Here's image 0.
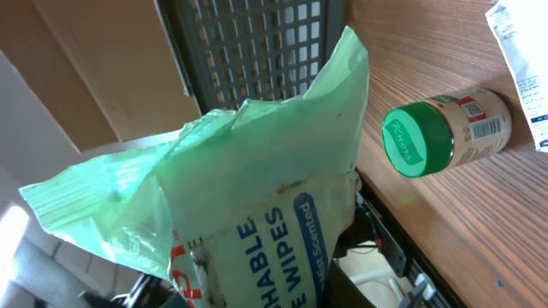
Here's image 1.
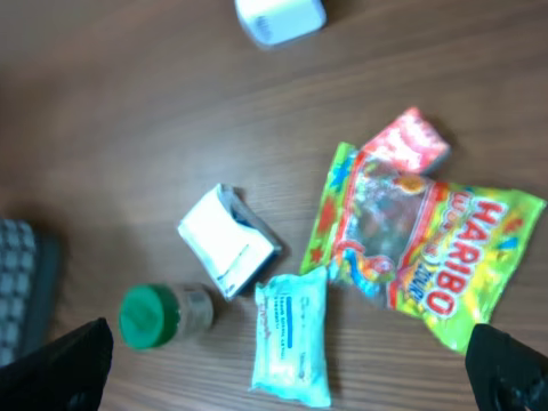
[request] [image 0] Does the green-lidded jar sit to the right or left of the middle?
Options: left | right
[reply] right
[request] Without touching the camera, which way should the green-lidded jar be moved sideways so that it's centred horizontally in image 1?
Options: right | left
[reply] right
